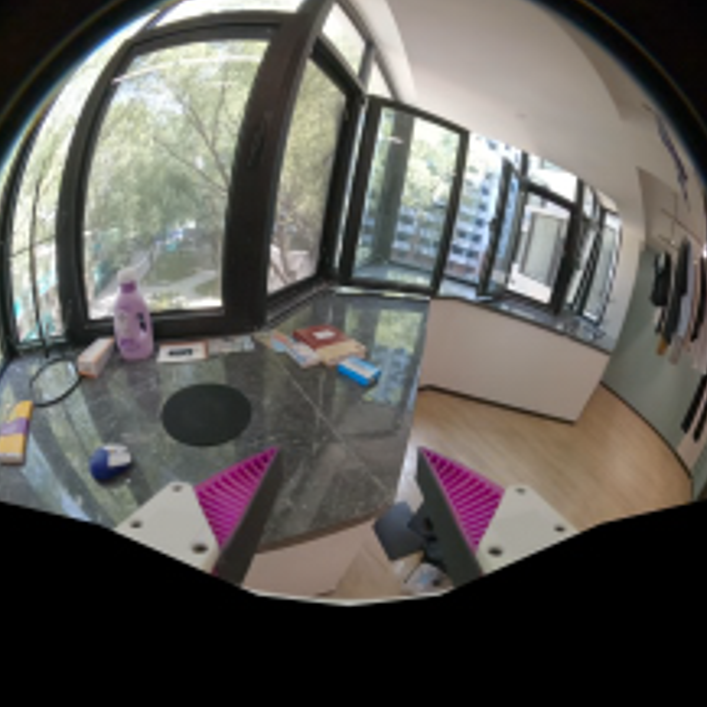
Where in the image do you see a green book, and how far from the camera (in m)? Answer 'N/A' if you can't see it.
N/A
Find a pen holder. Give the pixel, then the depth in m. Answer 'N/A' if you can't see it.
N/A
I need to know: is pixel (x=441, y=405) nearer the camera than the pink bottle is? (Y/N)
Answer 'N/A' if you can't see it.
N.
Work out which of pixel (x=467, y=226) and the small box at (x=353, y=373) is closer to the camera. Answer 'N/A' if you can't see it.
small box at (x=353, y=373)
